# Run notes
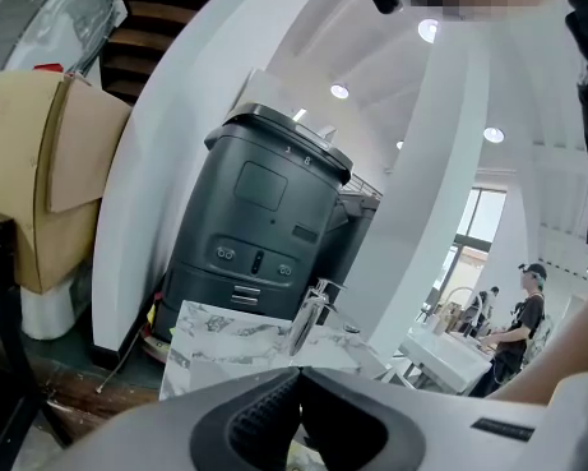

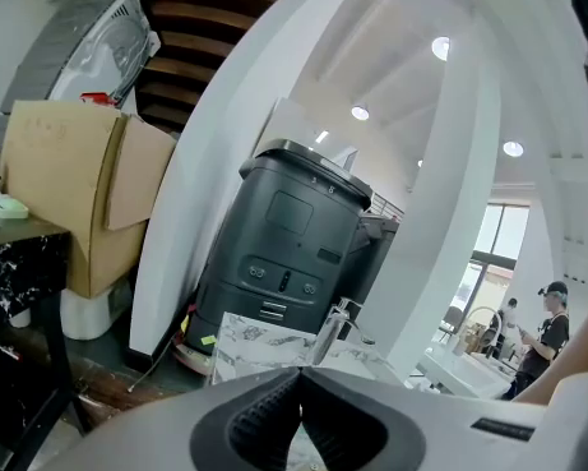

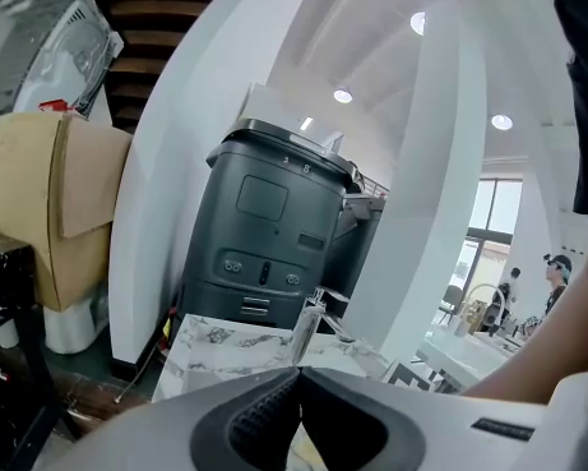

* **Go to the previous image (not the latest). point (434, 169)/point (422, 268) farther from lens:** Point (434, 169)
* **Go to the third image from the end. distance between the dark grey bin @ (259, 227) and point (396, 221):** 46.7 centimetres
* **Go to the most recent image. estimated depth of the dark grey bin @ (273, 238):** 67.4 centimetres
